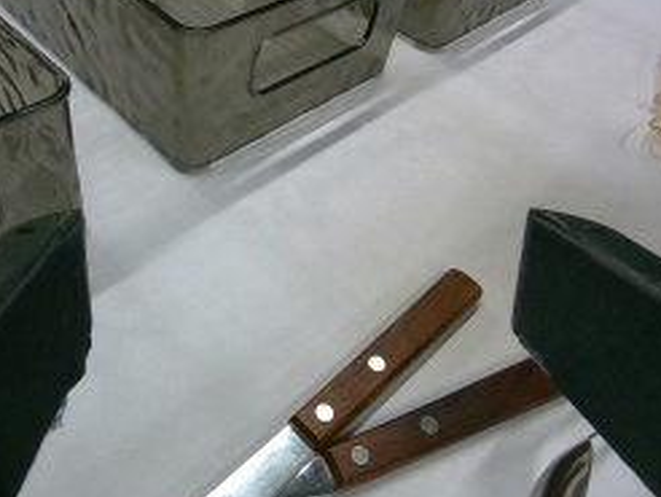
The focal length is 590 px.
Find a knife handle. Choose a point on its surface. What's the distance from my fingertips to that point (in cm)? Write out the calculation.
Where the fingertips would meet: pixel (307, 240), depth: about 11.4 cm
Knife handle: pixel (347, 398), depth: about 19.5 cm
Forward = object depth - fingertip depth = 19.5 - 11.4 = 8.1 cm
Right of the fingertips: about 2.1 cm
Down from the fingertips: about 5.8 cm
Distance = sqrt(forward^2 + right^2 + down^2) = sqrt(8.1^2 + 2.1^2 + 5.8^2) = 10.2 cm
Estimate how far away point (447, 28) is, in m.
0.355
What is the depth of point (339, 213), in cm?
26.6
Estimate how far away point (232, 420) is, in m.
0.197
